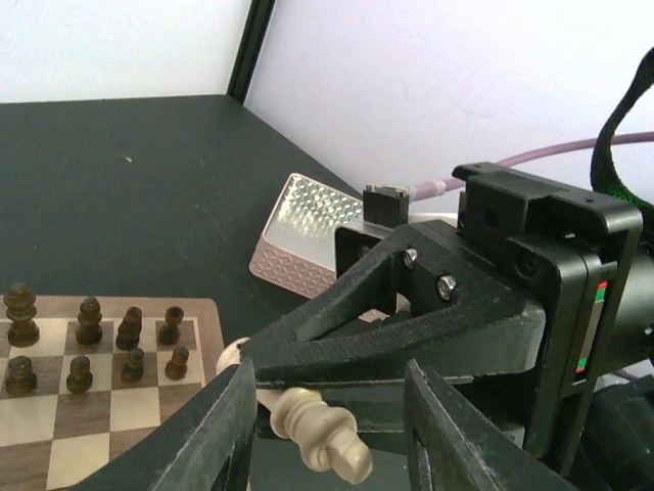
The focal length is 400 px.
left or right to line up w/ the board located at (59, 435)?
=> Relative to the end effector, the board falls on the left.
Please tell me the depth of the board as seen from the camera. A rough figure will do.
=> The board appears at a camera distance of 243mm.
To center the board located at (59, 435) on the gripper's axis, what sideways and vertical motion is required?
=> The sideways and vertical offset from the gripper's axis to the board located at (59, 435) is 167mm left and 137mm down.
